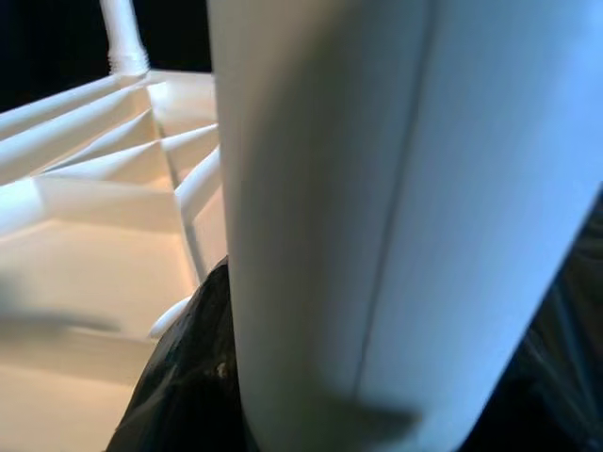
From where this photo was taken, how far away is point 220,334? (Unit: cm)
6.2cm
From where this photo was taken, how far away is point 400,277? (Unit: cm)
5.1cm
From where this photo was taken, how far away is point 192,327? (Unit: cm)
6.3cm
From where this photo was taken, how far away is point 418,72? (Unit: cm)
3.9cm
